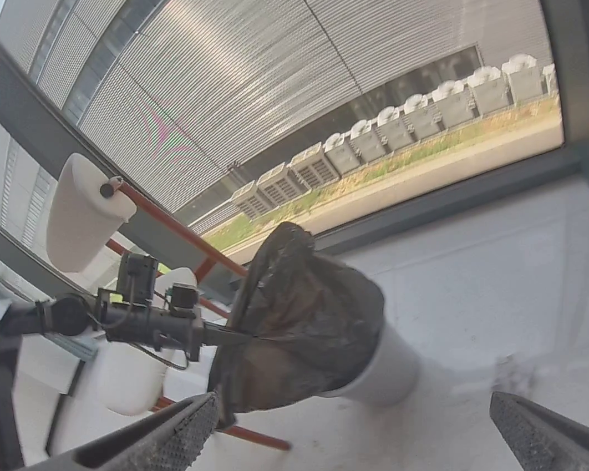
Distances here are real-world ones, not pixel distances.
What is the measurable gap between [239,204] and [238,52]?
1.804ft

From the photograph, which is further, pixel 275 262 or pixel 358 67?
pixel 358 67

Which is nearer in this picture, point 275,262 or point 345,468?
point 275,262

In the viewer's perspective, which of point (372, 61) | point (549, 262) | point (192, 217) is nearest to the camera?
point (549, 262)

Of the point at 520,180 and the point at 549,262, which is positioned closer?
the point at 549,262

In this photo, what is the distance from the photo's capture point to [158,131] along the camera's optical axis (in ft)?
3.032

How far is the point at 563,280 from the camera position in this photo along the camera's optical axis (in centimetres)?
46.7

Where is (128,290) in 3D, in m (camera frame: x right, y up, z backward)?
(-0.199, -0.062, -0.324)

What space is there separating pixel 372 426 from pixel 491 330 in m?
0.358

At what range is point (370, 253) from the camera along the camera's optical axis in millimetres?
947

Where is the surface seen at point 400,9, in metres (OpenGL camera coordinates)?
(0.216, 0.526, -0.537)

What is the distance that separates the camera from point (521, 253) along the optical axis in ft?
1.913

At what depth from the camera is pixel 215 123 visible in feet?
2.844

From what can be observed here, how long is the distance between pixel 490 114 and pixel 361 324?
0.674 m

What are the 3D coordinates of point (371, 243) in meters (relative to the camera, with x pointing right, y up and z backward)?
(0.265, -0.027, -0.976)

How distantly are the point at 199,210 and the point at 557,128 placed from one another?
1.286 m

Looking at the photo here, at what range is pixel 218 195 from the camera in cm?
109.1

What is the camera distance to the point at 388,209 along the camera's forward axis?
37.70 inches

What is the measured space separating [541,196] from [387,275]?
1.725ft

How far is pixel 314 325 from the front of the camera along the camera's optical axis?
16.91 inches

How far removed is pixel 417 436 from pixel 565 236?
1.996ft

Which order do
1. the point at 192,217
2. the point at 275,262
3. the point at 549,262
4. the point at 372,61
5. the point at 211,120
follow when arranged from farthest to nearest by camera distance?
the point at 192,217 → the point at 211,120 → the point at 372,61 → the point at 549,262 → the point at 275,262

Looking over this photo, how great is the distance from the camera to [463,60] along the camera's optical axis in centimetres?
57.3
